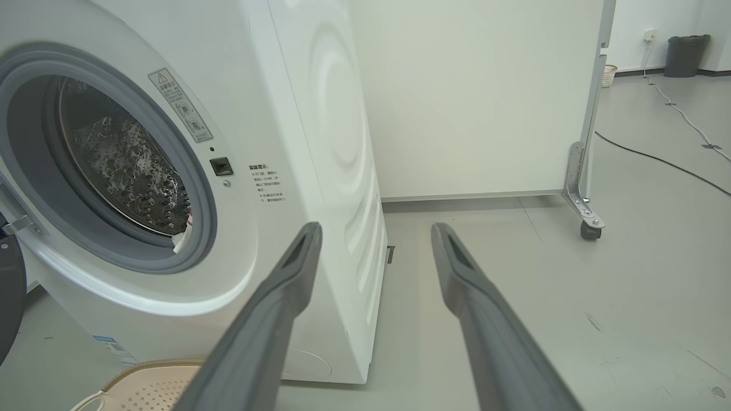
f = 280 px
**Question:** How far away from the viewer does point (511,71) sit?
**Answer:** Depth: 711 mm.

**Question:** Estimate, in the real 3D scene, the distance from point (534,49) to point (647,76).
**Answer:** approx 2701 mm

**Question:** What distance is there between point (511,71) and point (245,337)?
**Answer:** It comes to 878 mm.

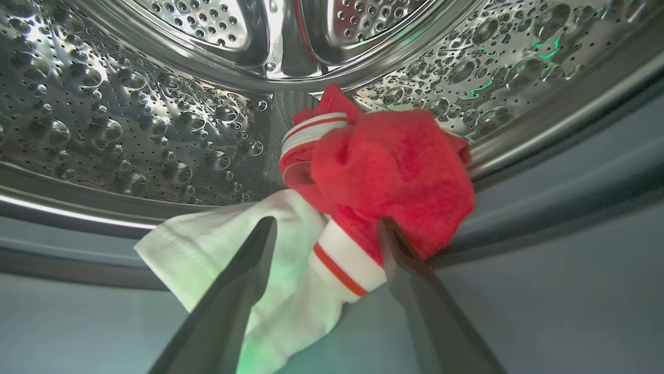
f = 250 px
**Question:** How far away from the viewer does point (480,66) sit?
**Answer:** Depth: 256 mm.

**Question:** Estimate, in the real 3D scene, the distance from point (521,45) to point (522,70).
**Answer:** approx 23 mm

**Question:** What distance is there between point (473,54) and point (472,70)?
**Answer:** It comes to 17 mm.

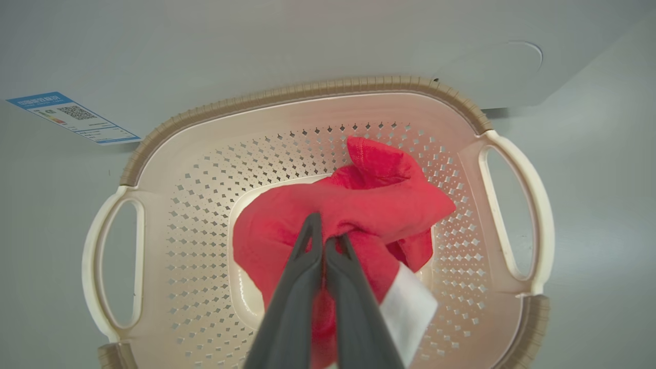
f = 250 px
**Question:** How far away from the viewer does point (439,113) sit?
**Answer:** Depth: 180 mm.

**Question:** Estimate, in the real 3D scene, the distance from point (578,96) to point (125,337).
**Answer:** approx 593 mm

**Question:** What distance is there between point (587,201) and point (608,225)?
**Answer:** It comes to 45 mm.

